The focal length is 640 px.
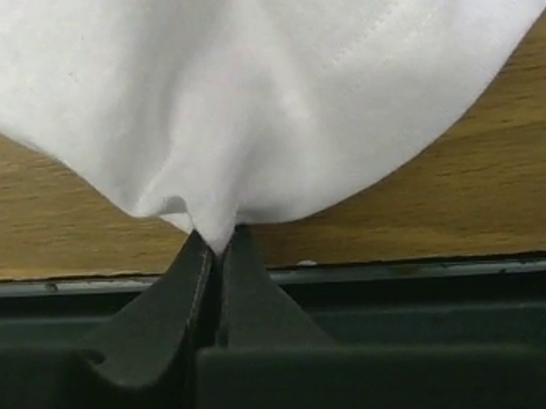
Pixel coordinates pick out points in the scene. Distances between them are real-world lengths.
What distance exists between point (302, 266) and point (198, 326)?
0.222ft

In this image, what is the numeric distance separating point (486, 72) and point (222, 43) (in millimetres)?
51

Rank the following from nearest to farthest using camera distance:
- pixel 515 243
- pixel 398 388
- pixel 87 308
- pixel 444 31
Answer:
pixel 398 388
pixel 444 31
pixel 515 243
pixel 87 308

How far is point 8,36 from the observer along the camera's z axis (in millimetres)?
127

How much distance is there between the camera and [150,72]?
5.01 inches

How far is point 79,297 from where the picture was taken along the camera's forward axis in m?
0.170

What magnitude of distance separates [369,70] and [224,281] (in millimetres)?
48

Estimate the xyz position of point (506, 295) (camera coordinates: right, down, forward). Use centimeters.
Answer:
(5.4, 2.1, 15.3)

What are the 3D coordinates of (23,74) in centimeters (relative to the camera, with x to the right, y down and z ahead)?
(-5.2, -2.7, 13.0)

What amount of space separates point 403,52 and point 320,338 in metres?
0.059

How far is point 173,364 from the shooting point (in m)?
0.073

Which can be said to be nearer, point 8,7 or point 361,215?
point 8,7

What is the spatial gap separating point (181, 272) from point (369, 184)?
4.7cm

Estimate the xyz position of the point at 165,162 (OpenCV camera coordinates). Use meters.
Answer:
(-0.023, -0.009, 0.137)

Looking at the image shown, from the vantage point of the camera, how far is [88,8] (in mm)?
122

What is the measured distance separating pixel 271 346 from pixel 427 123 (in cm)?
6.4

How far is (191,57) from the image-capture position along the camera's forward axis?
0.417 feet

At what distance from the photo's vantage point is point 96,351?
0.259 feet

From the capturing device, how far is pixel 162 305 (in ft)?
0.320

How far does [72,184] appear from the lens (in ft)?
0.500

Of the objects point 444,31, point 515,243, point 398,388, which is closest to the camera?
point 398,388

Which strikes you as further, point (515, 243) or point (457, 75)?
point (515, 243)

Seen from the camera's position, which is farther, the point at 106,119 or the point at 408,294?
the point at 408,294
